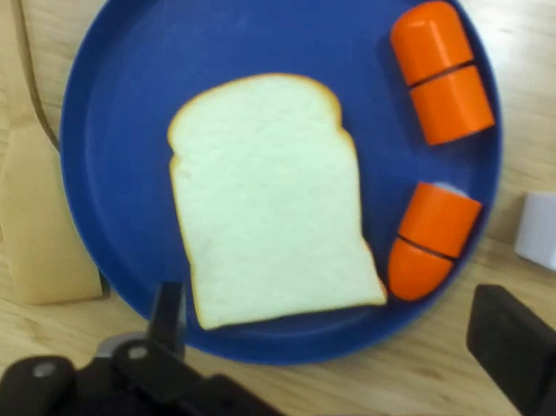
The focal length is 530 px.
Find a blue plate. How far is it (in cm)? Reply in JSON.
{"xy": [233, 21], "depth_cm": 29.7}
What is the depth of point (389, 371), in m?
0.32
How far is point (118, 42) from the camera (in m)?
0.31
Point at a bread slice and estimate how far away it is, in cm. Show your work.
Pixel: (276, 206)
Edges: (246, 77), (293, 314)
Span in the image = √((293 − 246)² + (314 − 77)²) = 242 px
Real span ≈ 13.2 cm
Depth = focal length × real span ÷ span in the image = 530 × 13.2 ÷ 242 = 28.9 cm
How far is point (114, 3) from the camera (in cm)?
29.5
